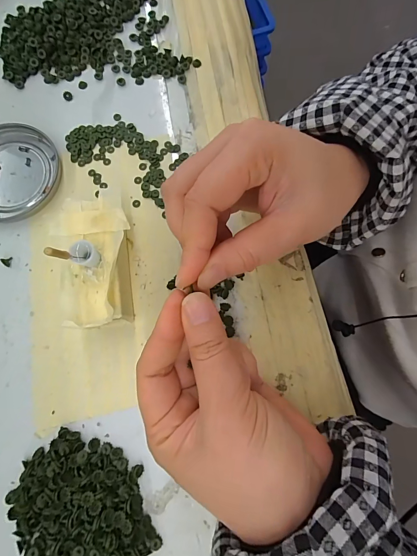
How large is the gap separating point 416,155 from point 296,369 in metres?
0.180

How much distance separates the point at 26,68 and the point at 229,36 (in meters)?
0.174

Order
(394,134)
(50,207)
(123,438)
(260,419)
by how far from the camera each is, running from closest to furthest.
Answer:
(260,419) → (394,134) → (123,438) → (50,207)

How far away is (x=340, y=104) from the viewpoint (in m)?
0.165

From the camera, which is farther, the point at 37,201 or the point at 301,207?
the point at 37,201

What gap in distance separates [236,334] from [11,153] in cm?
22.4

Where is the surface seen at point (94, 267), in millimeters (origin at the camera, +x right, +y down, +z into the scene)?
(-70, -7, 189)

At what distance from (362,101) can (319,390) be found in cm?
17.7

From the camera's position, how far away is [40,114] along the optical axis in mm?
244

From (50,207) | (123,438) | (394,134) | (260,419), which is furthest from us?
(50,207)

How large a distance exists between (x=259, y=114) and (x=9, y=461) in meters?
0.300

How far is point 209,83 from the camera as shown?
0.799 feet

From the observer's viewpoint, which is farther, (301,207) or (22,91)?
(22,91)

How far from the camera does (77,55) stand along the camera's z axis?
248 millimetres

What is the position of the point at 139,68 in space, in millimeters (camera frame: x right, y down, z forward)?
(-58, -178, 248)

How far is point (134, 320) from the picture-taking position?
216 mm

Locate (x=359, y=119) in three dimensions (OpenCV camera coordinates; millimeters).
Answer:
(81, -86, 162)

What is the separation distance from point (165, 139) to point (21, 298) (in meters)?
0.161

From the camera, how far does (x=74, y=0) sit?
0.251m

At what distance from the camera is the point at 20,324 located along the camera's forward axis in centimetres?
21.6

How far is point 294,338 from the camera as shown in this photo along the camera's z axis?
0.704ft

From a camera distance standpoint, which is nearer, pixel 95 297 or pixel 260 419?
pixel 260 419

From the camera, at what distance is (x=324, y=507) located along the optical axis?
0.405ft
